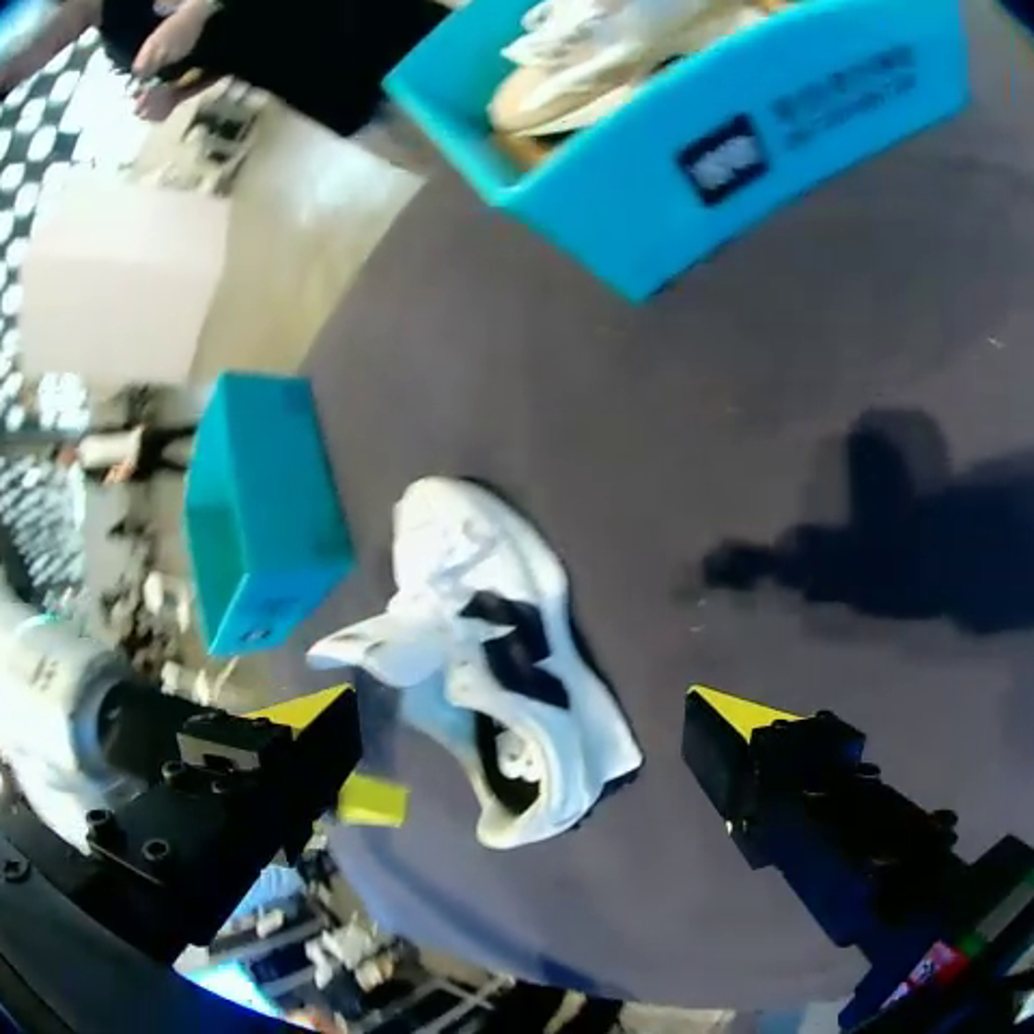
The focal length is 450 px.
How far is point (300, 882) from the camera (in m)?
2.245
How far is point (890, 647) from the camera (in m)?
0.194
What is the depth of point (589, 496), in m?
0.317
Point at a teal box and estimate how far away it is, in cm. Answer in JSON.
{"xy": [261, 515], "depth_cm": 44.1}
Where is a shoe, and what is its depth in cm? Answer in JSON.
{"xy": [477, 647], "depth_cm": 28.0}
